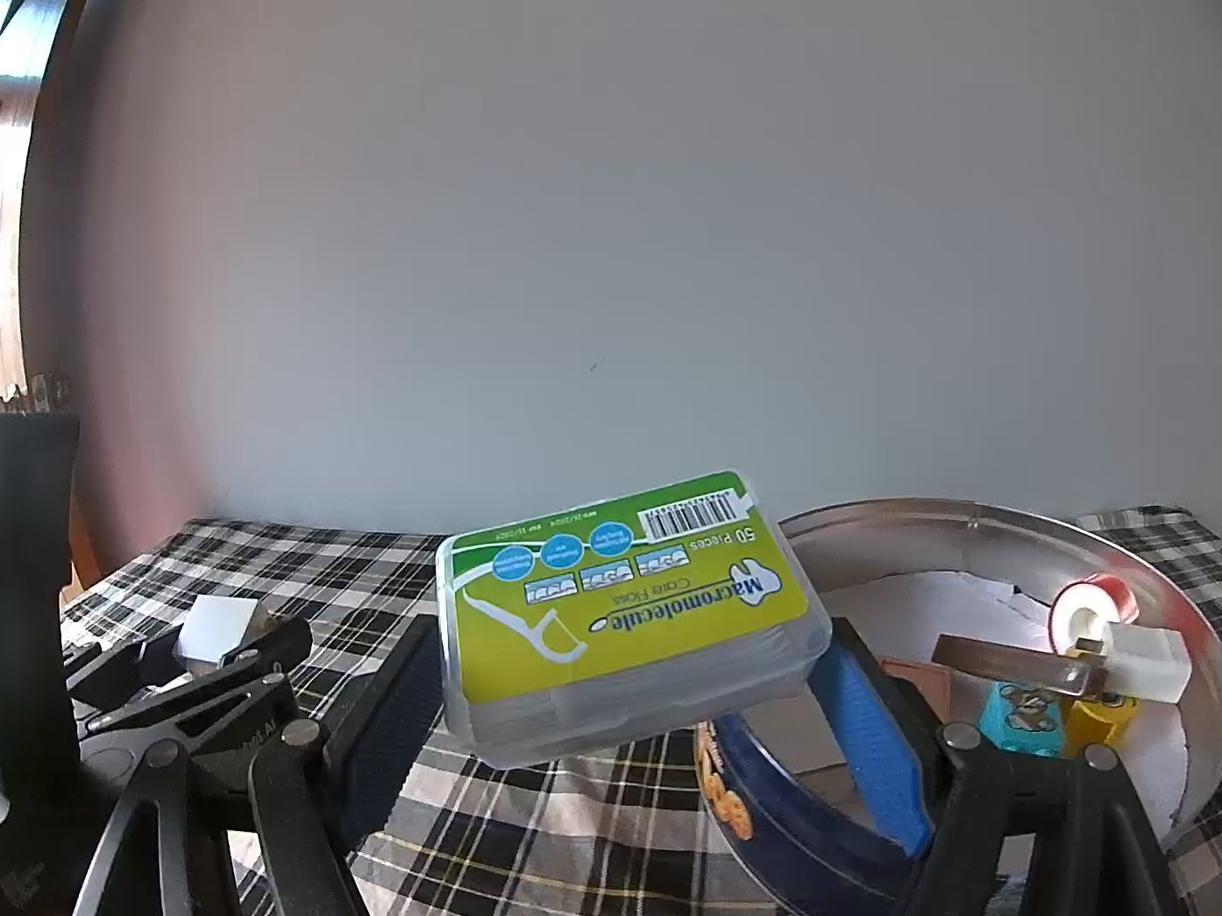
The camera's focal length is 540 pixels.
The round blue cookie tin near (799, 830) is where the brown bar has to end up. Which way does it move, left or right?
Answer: left
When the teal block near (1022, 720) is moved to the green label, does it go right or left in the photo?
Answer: left
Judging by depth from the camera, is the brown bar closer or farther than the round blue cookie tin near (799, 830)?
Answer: farther
